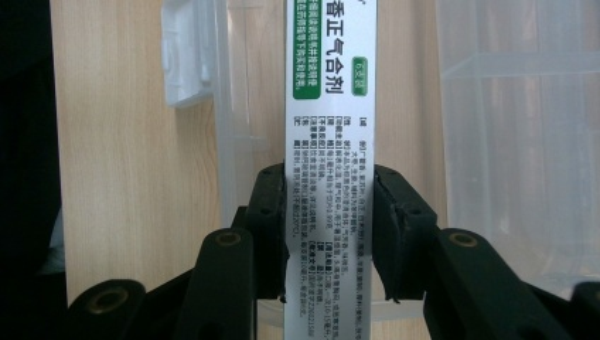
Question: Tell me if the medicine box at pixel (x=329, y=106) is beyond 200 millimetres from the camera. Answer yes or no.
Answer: no

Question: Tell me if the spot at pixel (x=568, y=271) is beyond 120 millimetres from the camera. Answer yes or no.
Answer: yes

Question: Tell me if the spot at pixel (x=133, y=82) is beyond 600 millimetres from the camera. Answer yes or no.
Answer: no

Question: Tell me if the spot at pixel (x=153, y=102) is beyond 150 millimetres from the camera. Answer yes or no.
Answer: yes

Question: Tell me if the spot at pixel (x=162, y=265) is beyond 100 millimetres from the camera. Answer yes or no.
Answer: yes

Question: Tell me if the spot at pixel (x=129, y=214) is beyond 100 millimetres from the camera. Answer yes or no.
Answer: yes

